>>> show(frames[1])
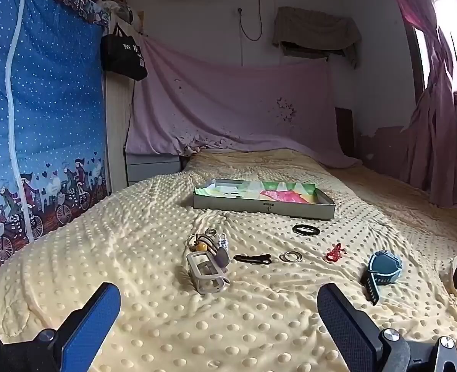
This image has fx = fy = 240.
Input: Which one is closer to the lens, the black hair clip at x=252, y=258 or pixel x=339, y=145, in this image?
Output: black hair clip at x=252, y=258
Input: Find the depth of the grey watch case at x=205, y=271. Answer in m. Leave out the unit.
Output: 0.28
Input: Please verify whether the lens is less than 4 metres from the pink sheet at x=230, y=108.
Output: Yep.
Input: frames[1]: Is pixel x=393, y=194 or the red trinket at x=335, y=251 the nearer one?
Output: red trinket at x=335, y=251
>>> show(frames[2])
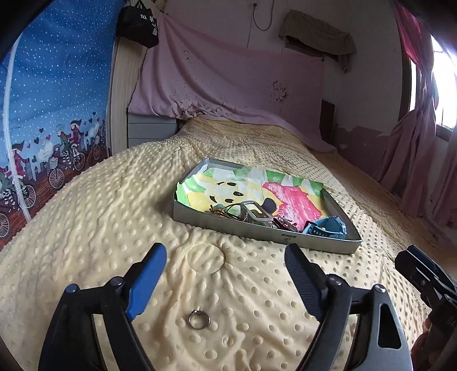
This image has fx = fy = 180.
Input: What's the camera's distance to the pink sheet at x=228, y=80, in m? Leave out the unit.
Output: 1.33
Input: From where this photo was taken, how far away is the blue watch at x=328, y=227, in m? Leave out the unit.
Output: 0.30
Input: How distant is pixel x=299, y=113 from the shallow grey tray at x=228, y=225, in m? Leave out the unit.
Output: 1.64
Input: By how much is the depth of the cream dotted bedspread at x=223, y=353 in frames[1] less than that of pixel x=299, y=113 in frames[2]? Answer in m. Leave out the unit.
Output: 1.28
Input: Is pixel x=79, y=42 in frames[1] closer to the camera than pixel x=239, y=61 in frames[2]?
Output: Yep.
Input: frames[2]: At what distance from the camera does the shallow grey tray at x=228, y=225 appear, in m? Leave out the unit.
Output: 0.26
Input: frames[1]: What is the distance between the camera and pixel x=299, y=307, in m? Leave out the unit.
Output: 0.23
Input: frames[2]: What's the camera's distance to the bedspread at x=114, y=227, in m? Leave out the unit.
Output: 0.22
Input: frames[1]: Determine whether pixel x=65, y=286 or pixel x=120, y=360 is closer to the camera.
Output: pixel x=120, y=360
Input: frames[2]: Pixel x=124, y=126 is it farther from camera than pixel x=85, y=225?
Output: Yep.
